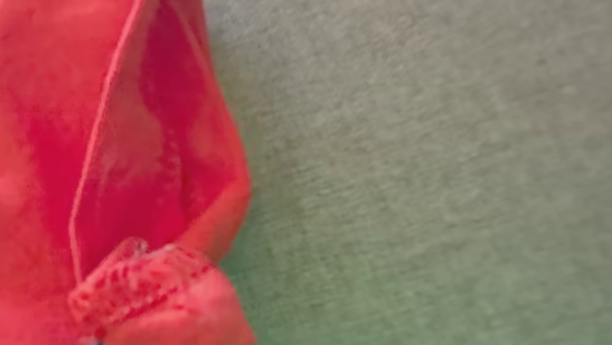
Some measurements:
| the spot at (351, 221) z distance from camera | 11.5 cm |
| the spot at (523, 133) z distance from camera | 12.3 cm |
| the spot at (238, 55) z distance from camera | 12.7 cm |
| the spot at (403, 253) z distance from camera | 11.3 cm |
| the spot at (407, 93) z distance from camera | 12.5 cm |
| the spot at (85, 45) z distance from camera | 9.8 cm |
